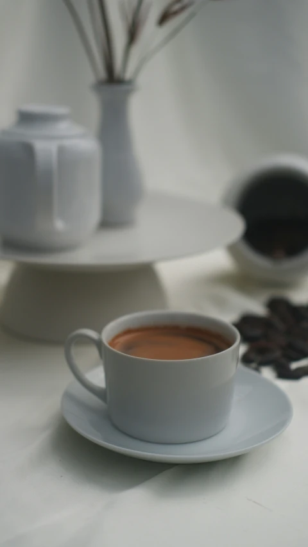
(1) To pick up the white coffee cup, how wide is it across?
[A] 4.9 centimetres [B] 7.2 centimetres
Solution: B
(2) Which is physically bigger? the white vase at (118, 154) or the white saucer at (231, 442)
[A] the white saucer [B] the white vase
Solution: A
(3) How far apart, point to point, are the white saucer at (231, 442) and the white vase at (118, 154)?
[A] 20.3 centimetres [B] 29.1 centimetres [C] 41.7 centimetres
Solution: B
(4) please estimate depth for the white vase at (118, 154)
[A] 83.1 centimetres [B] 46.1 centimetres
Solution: A
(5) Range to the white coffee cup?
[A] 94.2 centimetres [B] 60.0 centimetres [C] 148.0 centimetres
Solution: B
